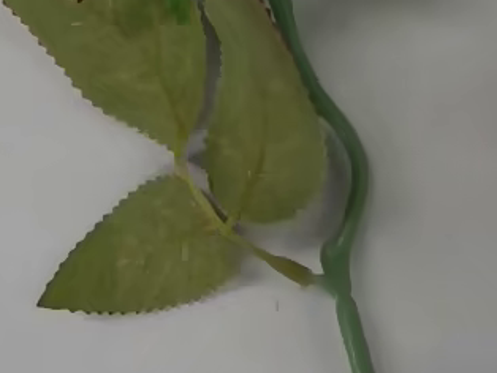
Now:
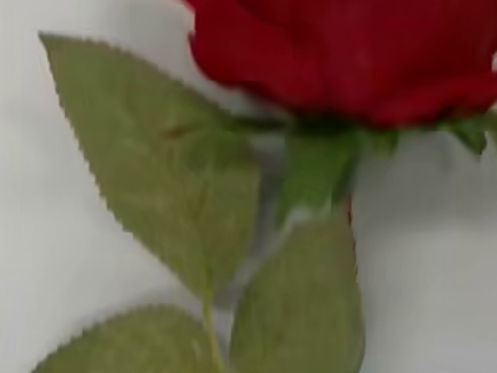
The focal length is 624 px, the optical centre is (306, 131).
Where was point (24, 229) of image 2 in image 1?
out of view
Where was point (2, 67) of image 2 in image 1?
out of view
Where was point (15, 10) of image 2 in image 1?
out of view
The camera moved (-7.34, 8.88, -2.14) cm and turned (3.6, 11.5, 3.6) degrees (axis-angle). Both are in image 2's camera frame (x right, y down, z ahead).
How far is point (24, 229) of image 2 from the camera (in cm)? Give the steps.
Match in image 1: out of view, so can't triangulate
Depth by eye ~ 17.1 cm
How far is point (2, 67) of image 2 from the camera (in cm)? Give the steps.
Match in image 1: out of view, so can't triangulate
Depth by eye ~ 17.4 cm
